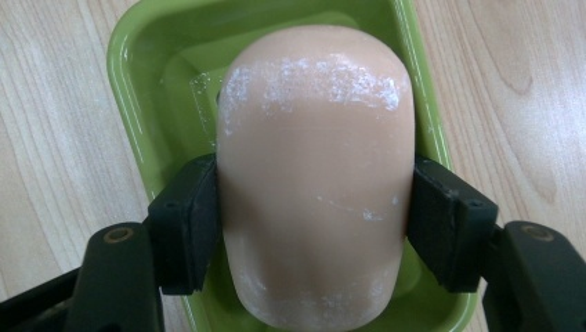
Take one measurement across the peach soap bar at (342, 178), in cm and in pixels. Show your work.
Actual span ≈ 5.2 cm
Endpoints: (219, 178), (411, 178)
Apparent span = 411 - 219 = 192 px
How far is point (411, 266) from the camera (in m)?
0.110
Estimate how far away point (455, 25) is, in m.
0.128
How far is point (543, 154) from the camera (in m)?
0.134
